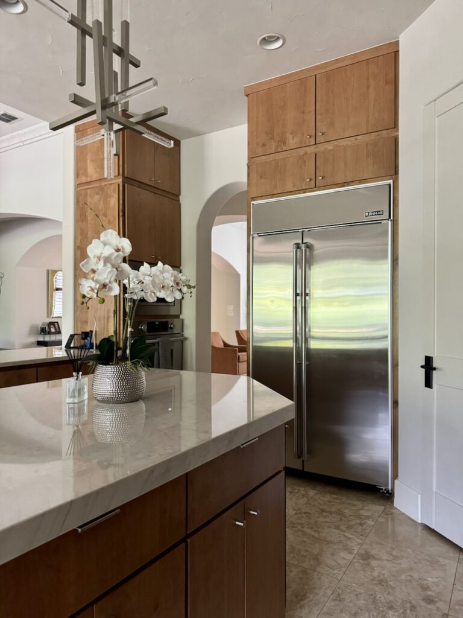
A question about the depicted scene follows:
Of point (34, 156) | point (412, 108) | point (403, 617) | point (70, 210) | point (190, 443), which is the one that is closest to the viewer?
point (190, 443)

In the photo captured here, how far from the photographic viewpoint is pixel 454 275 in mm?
2432

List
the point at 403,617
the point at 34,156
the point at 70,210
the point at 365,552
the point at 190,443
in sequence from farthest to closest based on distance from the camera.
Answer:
1. the point at 34,156
2. the point at 70,210
3. the point at 365,552
4. the point at 403,617
5. the point at 190,443

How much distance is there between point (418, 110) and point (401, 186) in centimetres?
44

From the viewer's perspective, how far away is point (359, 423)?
308 centimetres

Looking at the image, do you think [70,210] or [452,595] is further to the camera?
[70,210]

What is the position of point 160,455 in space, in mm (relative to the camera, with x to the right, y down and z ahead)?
(-163, 338, 1054)

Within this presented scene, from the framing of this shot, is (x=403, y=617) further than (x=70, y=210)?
No

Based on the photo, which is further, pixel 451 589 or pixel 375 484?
pixel 375 484

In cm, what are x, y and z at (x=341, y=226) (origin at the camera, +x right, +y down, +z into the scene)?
(76, -57, 317)

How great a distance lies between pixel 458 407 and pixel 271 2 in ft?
8.09

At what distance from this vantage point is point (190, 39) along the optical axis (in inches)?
117

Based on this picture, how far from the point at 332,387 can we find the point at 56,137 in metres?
4.09

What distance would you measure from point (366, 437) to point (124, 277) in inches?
87.6

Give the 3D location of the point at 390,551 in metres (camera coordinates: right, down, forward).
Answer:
(0.81, 1.24, 2.34)

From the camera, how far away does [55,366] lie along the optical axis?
3.39 meters

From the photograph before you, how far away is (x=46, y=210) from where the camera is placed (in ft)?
16.9

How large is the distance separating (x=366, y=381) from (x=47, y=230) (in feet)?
20.0

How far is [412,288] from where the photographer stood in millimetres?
2797

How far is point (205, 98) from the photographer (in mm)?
3793

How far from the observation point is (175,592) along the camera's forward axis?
1110 millimetres

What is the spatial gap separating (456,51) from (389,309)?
1.47 metres

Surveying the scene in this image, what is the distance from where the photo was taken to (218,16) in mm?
2746
